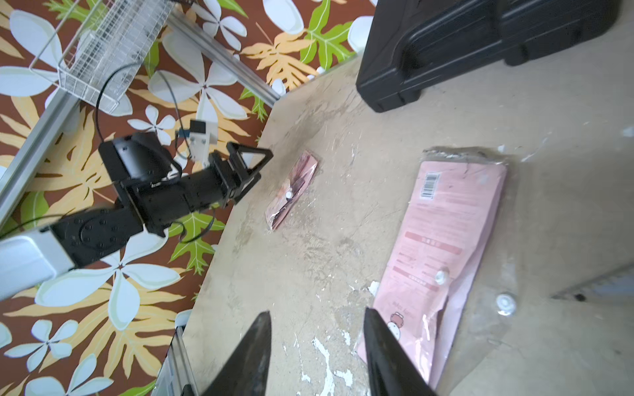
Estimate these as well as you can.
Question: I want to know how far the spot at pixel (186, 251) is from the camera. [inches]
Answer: I'd say 25.6 inches.

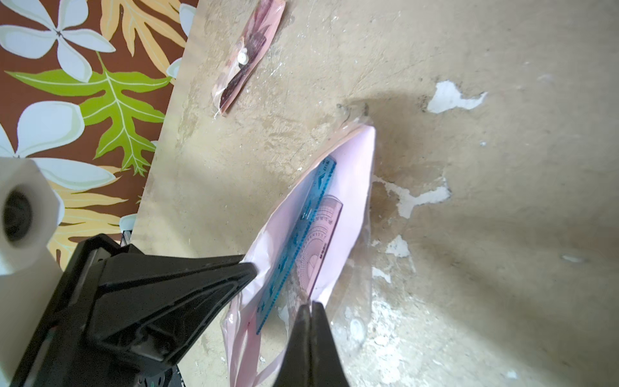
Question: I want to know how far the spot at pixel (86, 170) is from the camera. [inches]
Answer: I'd say 18.7 inches.

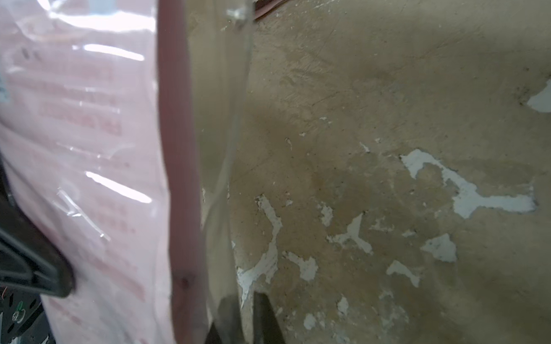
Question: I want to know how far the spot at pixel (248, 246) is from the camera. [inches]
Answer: I'd say 8.4 inches.

